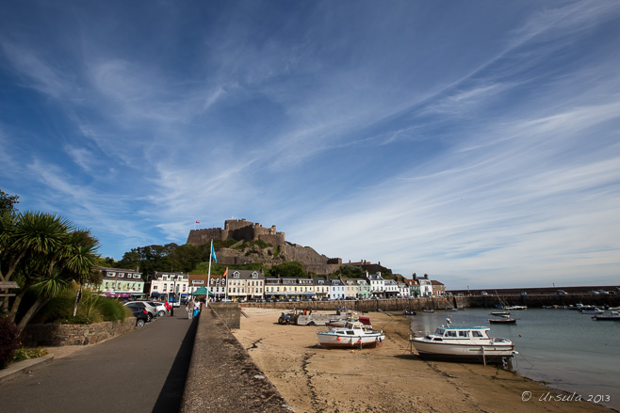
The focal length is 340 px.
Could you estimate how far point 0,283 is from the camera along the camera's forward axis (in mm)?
9086

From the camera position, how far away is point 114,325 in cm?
1459

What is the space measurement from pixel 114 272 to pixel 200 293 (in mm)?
44573

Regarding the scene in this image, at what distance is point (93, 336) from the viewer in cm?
1251

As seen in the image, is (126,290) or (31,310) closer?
(31,310)

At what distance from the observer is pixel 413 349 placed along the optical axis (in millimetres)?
23734

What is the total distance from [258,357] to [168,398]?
40.4 feet

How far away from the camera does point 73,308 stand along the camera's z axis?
12.8m

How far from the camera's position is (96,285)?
13.6 m

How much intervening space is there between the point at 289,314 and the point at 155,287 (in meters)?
45.9

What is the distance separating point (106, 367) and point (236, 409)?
6.72 m

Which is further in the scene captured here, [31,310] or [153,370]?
[31,310]

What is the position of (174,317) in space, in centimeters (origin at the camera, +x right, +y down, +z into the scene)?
(-1095, 900, 2728)

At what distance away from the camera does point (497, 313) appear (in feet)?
205

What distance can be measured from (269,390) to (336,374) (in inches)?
461

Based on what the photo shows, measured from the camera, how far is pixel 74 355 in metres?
10.1

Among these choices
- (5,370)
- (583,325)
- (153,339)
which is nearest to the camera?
(5,370)

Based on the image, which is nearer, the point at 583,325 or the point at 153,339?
the point at 153,339

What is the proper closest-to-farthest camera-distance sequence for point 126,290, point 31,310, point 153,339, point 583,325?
point 31,310, point 153,339, point 583,325, point 126,290

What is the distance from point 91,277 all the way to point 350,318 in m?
29.9

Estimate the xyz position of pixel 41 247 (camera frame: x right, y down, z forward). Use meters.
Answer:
(-8.80, 1.36, 11.05)

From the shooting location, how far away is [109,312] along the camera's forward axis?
49.1 ft

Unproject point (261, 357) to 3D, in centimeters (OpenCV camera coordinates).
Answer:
(-260, 806, 1802)
